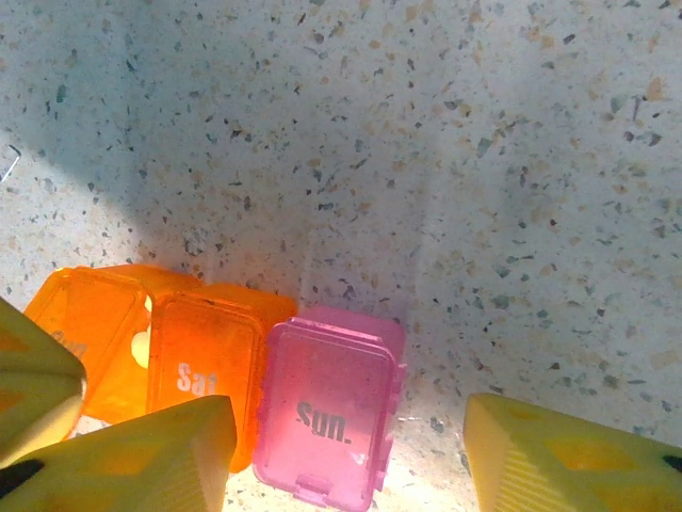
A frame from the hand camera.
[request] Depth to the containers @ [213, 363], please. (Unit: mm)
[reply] 94mm
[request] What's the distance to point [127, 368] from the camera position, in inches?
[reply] 4.1in
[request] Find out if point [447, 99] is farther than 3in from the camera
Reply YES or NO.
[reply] YES
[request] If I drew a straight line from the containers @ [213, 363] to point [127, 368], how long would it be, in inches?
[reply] 1.1in
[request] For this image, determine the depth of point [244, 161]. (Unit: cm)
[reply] 11.2cm
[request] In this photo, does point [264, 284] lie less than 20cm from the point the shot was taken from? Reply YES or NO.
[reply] YES
